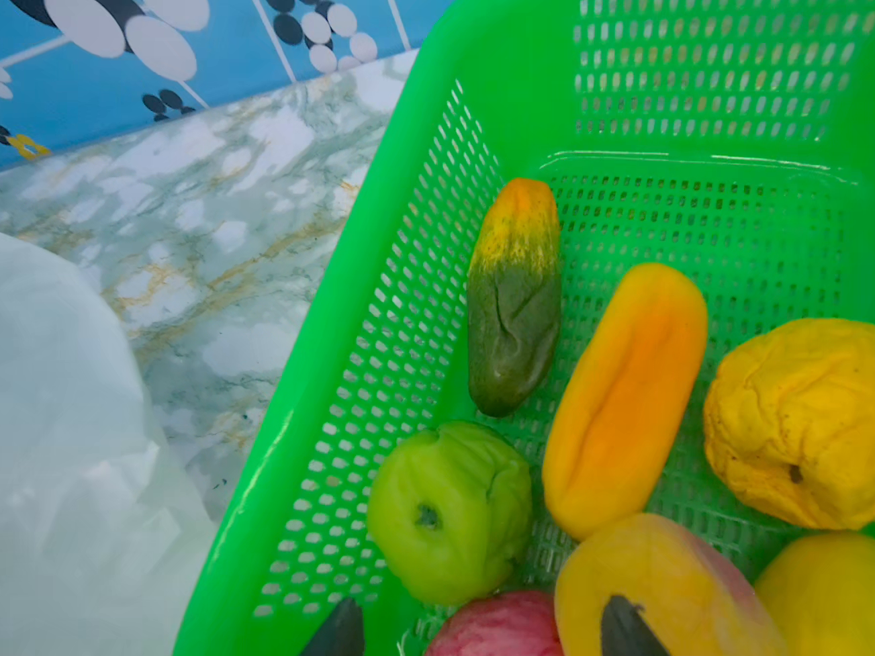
**If the orange-green fruit at pixel (816, 399) and the green-to-orange oblong fruit at pixel (512, 287) were packed in a box in reverse order from how the photo shows them, which side would the green-to-orange oblong fruit at pixel (512, 287) be on, left or right? Return JSON.**
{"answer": "right"}

**If a tool sweeps the green-to-orange oblong fruit at pixel (512, 287) rightward in the camera image, does the green-to-orange oblong fruit at pixel (512, 287) get closer to the orange-green fruit at pixel (816, 399)? Return JSON.**
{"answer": "yes"}

